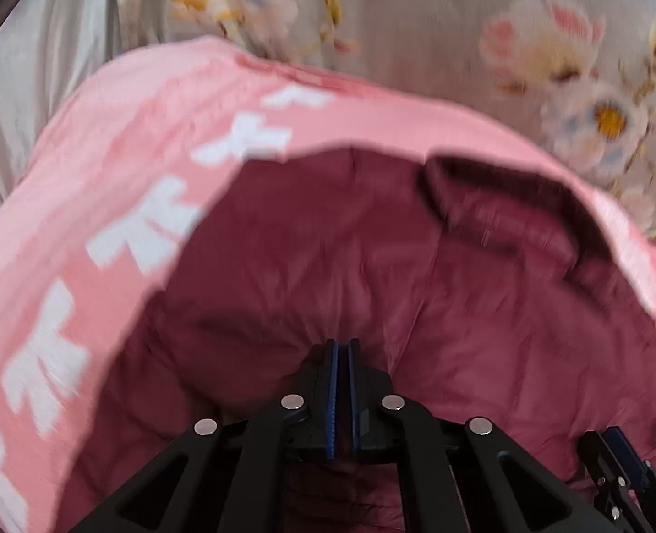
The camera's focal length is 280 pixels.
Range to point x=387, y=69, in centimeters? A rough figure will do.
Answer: It's about 36 centimeters away.
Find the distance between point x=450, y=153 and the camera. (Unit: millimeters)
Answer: I'd estimate 239 millimeters.
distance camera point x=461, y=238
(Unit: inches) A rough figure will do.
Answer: Close to 8 inches.
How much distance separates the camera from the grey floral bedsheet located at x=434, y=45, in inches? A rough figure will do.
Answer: The depth is 11 inches.
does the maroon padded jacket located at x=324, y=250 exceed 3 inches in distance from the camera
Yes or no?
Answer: Yes.
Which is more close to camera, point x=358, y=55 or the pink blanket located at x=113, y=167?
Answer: It's the pink blanket located at x=113, y=167.
